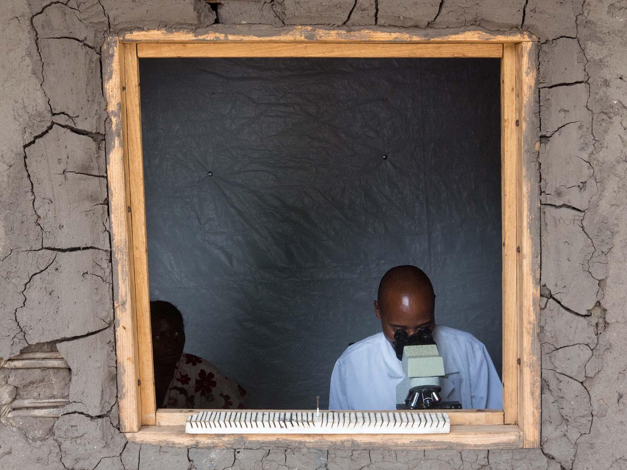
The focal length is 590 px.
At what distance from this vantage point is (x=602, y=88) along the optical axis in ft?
5.78

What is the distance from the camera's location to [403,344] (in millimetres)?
2425

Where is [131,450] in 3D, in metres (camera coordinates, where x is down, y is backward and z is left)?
(0.68, -1.87, 0.57)

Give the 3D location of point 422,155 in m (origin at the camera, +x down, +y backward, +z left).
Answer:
(-0.59, -4.40, -0.81)

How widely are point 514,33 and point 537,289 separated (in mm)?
779

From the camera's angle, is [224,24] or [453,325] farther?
[453,325]

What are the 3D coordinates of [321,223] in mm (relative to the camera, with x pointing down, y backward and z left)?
(-87, -4484, -62)

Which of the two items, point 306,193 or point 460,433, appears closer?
point 460,433

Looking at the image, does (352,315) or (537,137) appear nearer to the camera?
(537,137)

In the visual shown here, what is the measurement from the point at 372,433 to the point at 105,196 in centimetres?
111

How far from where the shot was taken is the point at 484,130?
4.41 metres

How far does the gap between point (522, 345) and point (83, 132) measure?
1.50 metres

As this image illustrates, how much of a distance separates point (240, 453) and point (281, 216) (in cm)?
273

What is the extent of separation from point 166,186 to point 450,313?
2.40 metres

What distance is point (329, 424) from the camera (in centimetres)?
183

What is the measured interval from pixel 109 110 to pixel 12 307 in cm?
67

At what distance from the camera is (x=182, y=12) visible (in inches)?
69.7

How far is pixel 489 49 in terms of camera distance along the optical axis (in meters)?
1.83

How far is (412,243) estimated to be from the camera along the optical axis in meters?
4.51

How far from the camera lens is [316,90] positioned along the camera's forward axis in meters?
4.31

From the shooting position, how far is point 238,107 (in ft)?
14.3
